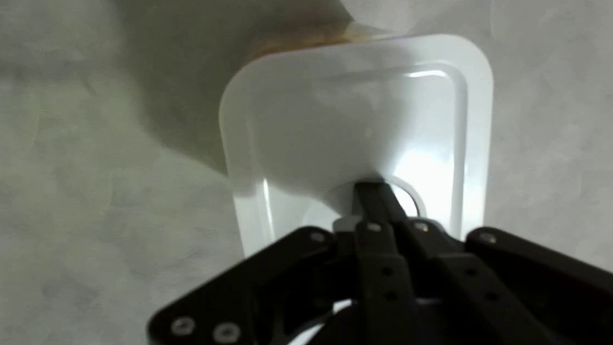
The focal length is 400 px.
| the white lid at (331, 113) range from camera | 15.7 centimetres |
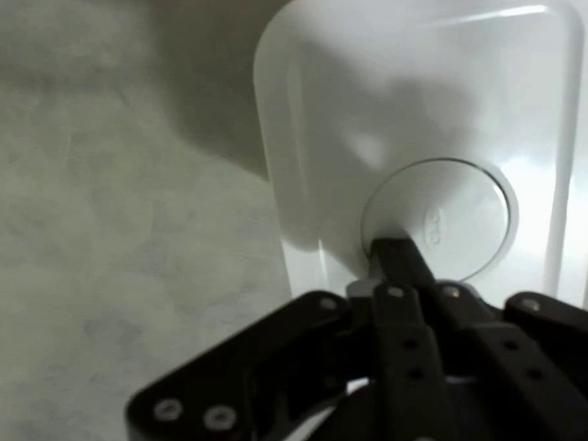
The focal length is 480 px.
| the round button at (462, 215) range from camera | 16.2 centimetres |
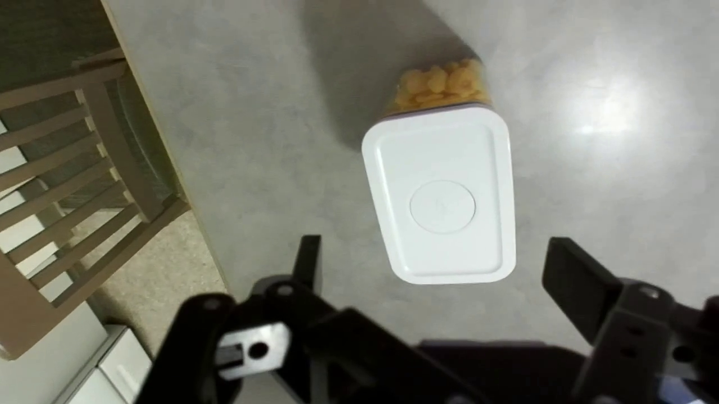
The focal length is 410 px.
| the point at (369, 120) range from camera | 47.3 centimetres |
